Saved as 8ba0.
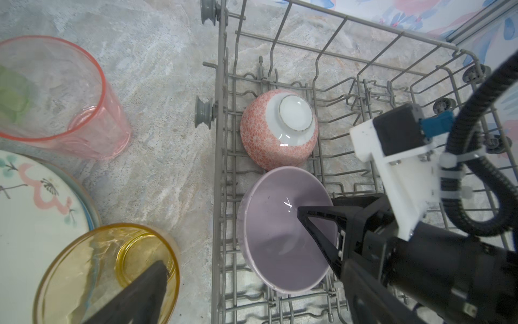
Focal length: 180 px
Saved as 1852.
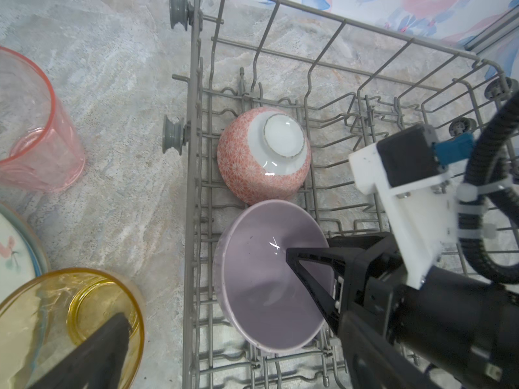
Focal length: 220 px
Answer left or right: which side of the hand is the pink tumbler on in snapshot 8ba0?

Left

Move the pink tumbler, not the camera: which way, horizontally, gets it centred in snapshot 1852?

Right

